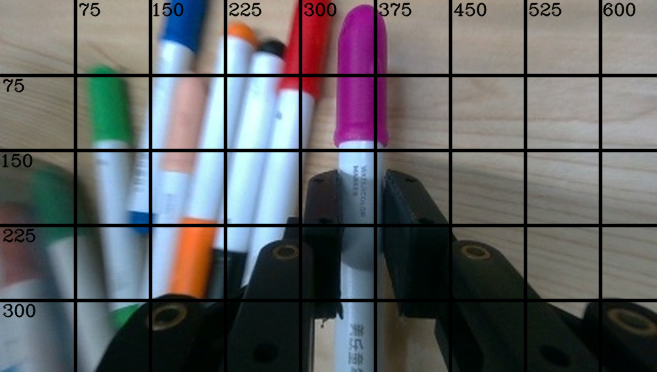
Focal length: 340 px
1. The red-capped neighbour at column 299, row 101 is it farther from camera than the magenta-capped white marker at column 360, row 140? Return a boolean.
true
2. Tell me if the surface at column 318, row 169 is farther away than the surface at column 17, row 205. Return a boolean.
false
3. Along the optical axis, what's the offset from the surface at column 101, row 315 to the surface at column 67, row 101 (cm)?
5.3 cm
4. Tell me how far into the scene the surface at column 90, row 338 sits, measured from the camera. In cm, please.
14.6 cm
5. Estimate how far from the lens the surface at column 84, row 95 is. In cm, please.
19.8 cm
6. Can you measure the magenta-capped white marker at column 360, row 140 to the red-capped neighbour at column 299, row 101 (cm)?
4.4 cm
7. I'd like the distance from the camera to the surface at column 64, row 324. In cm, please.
15.2 cm
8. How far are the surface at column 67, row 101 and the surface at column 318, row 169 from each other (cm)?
17.2 cm
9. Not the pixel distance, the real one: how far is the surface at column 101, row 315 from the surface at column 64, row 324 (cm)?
2.0 cm
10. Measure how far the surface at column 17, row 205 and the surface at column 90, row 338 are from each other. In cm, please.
7.9 cm
